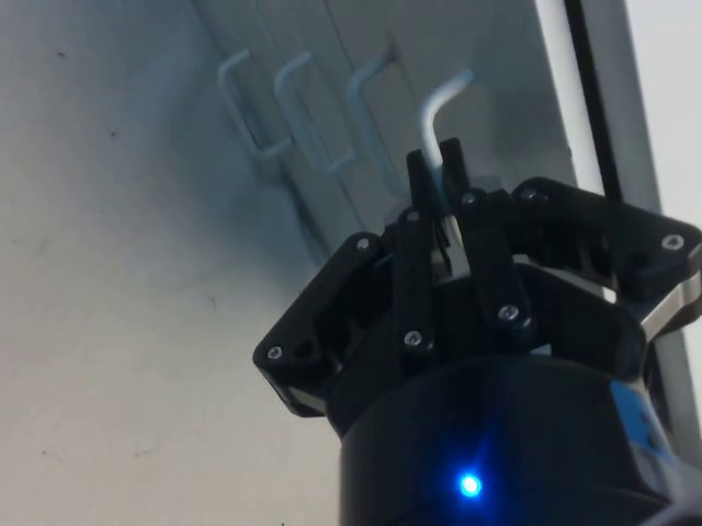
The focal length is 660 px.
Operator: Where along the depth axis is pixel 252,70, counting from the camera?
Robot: About 0.440 m.
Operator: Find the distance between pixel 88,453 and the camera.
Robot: About 0.511 m.
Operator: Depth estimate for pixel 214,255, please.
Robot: About 0.520 m.
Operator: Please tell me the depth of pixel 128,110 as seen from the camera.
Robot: About 0.459 m.
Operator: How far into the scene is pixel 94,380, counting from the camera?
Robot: About 0.498 m.
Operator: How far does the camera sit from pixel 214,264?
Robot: About 0.522 m.
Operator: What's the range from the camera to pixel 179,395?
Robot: About 0.539 m.
